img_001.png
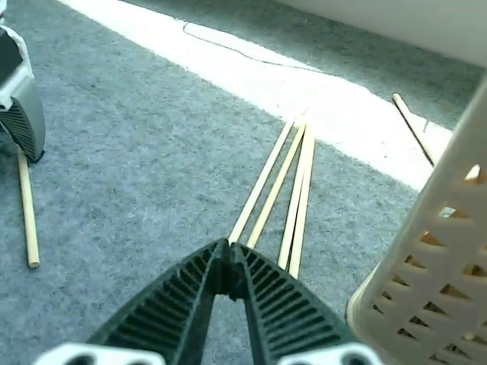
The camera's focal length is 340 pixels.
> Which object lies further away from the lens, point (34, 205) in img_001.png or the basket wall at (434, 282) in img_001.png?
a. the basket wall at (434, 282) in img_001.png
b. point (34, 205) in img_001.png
b
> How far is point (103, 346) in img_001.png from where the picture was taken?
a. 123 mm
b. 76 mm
b
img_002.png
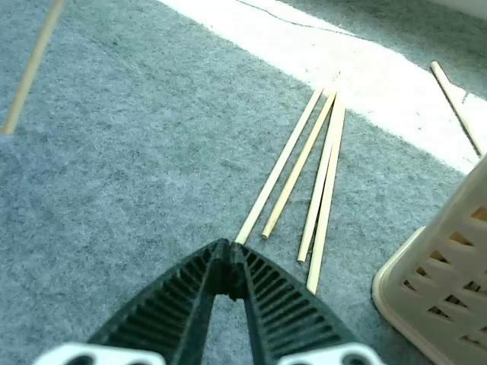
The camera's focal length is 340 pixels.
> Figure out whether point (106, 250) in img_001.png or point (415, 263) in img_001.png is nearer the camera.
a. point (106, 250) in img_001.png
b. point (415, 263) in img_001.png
b
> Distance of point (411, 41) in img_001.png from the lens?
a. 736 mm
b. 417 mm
b
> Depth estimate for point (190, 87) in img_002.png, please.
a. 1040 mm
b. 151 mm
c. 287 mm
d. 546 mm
c
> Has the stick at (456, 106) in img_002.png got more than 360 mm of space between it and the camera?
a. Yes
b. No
b
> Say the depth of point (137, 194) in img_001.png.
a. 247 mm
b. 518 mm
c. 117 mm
a
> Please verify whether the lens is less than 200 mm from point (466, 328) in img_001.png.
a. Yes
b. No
a
